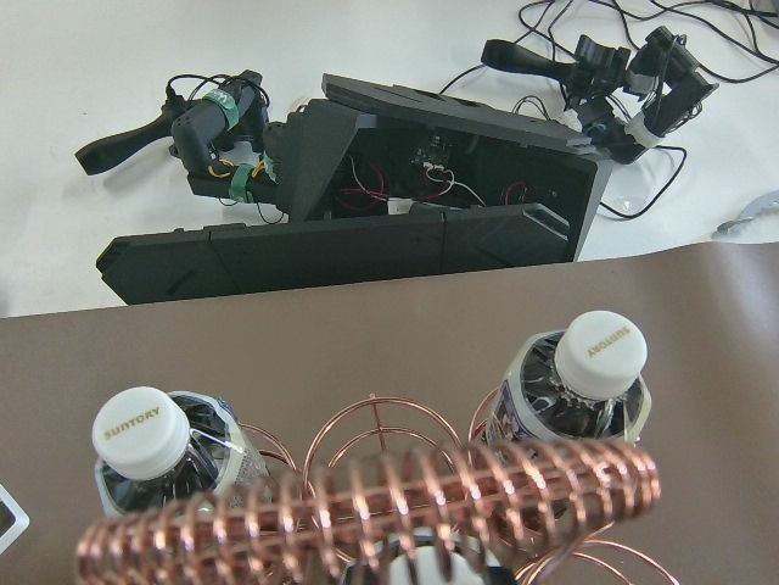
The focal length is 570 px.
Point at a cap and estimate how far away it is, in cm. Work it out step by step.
Position in the image: (141, 427)
Opposite edges: (108, 400), (174, 466)
Apparent size = sqrt((174 - 108)**2 + (466 - 400)**2) = 93 px
Actual size ~ 3.6 cm
Distance from the camera = focal length * actual size / apparent size = 570 * 3.6 / 93 = 22.1 cm
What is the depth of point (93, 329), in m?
0.464
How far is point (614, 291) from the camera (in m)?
0.460
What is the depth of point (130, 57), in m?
0.764
